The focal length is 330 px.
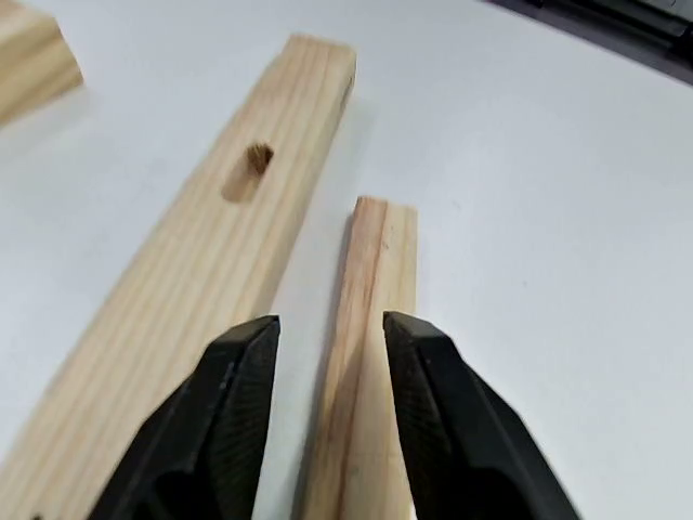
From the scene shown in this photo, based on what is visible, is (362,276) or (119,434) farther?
(362,276)

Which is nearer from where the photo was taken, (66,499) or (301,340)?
(66,499)

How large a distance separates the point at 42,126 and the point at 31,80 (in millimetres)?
26

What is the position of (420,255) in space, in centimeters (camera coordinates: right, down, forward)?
(3.7, -1.4, 15.4)

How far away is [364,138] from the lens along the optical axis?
193 mm

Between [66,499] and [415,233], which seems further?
[415,233]

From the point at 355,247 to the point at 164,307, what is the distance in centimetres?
7.5

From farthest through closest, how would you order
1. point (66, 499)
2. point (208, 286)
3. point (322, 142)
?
1. point (322, 142)
2. point (208, 286)
3. point (66, 499)

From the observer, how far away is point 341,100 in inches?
7.22

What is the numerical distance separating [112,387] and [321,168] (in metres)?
0.125

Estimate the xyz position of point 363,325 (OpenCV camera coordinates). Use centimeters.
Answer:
(0.8, 1.5, 12.0)

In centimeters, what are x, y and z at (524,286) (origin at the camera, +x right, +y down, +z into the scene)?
(8.5, 0.0, 15.3)

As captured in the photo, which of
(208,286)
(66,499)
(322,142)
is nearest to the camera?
(66,499)

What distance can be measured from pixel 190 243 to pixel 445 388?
0.105 meters

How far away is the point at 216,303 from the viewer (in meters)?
0.114

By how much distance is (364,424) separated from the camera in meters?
0.103

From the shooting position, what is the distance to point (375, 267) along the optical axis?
133mm

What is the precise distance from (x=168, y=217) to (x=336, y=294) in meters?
0.074

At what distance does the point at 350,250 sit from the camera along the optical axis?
0.138 m

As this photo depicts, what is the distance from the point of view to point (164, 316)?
0.360ft

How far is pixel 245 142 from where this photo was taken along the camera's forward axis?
0.153 m

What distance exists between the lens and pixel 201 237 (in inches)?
4.97

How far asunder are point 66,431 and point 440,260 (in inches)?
5.83
